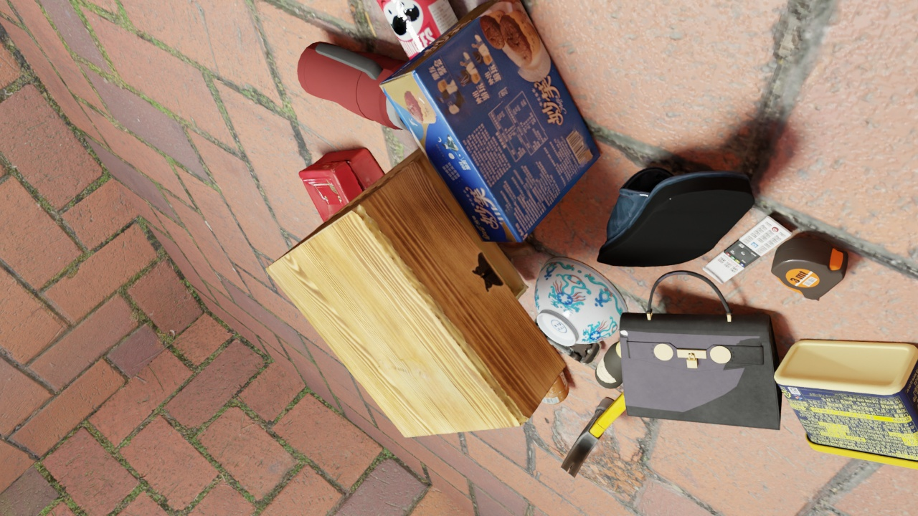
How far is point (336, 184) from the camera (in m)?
1.093
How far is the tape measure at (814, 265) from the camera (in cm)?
63.1
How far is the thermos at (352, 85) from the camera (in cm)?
85.8
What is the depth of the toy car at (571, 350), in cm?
103.5
